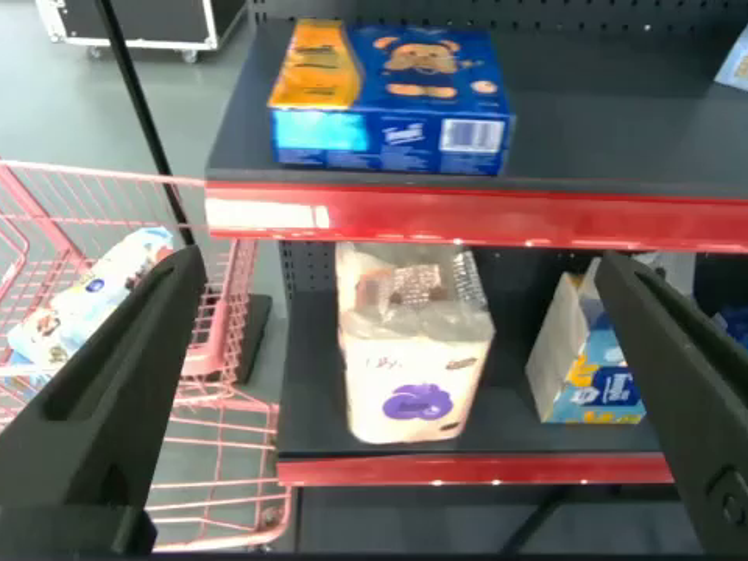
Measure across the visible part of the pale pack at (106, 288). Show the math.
Actual size: about 22.4 cm
Opposite edges: (23, 357), (171, 236)
Apparent size = sqrt((171 - 23)^2 + (357 - 236)^2) = 191 px
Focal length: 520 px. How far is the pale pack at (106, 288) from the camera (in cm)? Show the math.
Distance = focal length * actual size / apparent size = 520 * 22.4 / 191 = 61.0 cm
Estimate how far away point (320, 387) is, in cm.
74.3
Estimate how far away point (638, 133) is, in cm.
42.2
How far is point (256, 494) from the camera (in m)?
1.099
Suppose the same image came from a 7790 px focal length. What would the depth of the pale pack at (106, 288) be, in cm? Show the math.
Distance = focal length * actual size / apparent size = 7790 * 22.4 / 191 = 913.6 cm
